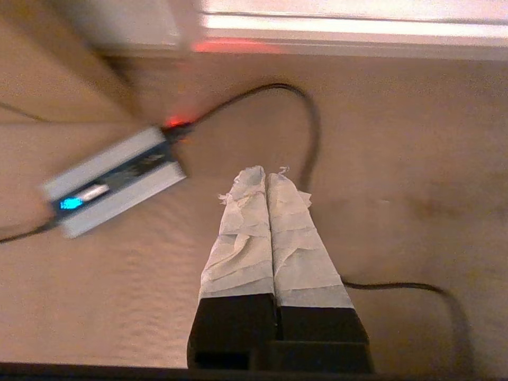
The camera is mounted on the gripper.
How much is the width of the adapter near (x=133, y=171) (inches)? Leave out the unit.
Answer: 3.9
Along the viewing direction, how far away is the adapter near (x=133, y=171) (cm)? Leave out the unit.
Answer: 55.4
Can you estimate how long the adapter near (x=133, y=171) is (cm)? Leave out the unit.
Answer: 21.0
